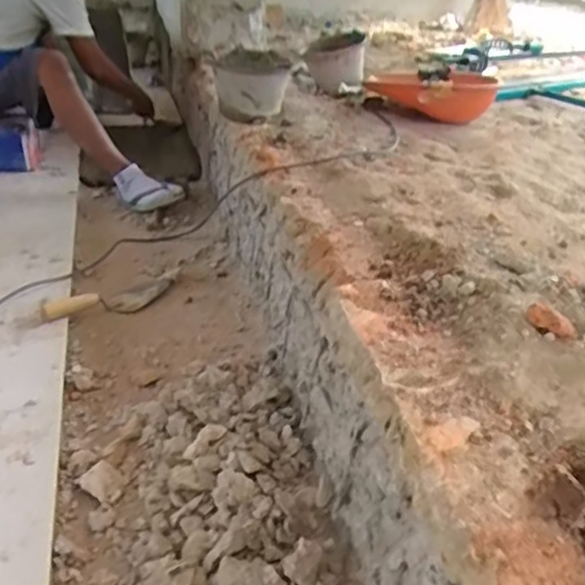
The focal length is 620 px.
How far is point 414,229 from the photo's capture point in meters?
1.044

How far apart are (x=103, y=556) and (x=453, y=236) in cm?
72.0

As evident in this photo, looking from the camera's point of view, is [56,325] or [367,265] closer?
[367,265]

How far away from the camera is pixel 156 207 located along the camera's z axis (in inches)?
71.43

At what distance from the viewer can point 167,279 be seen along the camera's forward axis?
146.5 cm

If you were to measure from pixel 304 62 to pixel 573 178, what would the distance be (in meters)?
0.989

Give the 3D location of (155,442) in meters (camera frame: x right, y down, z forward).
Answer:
(-0.221, 0.242, 1.005)

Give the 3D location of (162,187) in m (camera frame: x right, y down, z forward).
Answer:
(-0.380, -0.306, 1.821)

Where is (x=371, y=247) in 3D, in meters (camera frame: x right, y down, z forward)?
(0.133, -0.076, 1.057)

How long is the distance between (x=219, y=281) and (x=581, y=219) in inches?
31.36

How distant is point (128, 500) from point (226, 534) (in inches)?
6.93

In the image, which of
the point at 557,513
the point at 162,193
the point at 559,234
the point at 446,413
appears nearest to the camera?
the point at 557,513

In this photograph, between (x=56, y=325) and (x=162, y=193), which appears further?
(x=162, y=193)

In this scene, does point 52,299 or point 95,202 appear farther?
point 95,202

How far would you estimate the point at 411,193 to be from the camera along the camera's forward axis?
1.235 meters

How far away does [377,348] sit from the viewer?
2.618ft

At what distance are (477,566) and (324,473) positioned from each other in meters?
0.394

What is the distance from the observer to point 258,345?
1.260 metres

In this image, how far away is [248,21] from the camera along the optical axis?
2096mm

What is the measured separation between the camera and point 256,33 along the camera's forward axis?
2177 millimetres

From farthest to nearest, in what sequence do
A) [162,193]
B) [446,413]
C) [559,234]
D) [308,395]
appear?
[162,193] > [559,234] > [308,395] > [446,413]

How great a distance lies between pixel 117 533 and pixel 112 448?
0.526 ft

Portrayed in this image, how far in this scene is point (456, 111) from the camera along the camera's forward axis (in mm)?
1766
